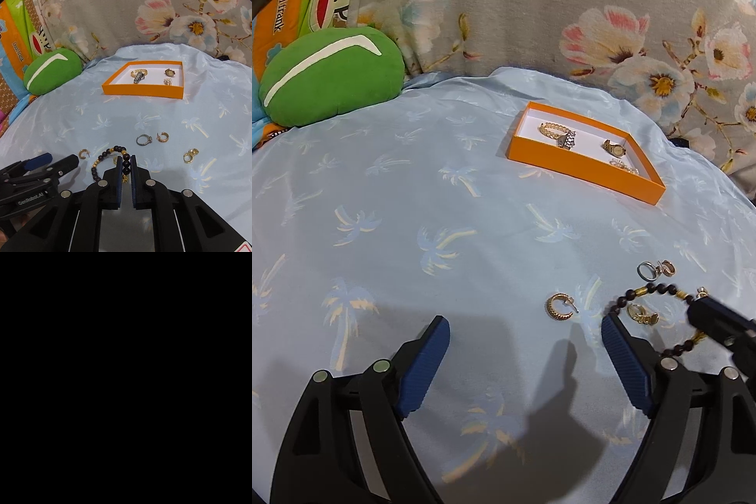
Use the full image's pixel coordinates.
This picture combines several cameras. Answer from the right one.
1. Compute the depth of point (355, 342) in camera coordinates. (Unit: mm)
106 millimetres
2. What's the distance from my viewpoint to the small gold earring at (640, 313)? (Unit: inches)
5.9 inches
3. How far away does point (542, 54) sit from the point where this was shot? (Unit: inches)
15.3 inches
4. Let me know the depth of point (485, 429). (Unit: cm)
9.1 centimetres
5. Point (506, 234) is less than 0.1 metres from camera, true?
No
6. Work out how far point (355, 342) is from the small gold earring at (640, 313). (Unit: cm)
18.8 centimetres
